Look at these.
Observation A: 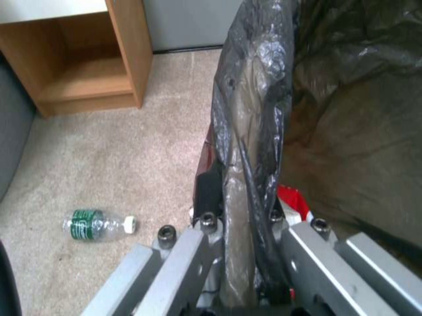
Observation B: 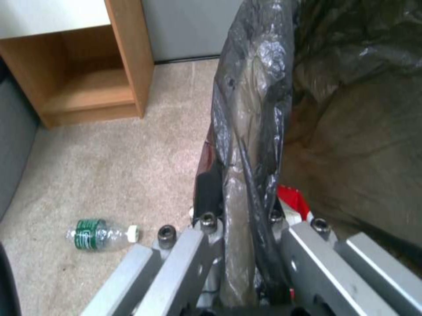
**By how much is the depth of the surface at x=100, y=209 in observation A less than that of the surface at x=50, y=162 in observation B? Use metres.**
0.135m

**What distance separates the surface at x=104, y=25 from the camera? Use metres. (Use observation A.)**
0.995m

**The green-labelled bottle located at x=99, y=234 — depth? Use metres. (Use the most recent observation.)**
0.588m

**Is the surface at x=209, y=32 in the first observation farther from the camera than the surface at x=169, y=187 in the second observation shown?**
Yes

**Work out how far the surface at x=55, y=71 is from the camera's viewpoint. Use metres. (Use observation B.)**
0.943m

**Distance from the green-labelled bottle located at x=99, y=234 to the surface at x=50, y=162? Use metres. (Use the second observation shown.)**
0.373m

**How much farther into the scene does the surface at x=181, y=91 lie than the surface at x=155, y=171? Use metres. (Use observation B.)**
0.241m

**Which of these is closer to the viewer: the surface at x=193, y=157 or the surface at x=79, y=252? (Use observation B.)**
The surface at x=79, y=252

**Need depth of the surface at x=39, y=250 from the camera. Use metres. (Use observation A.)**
0.579m

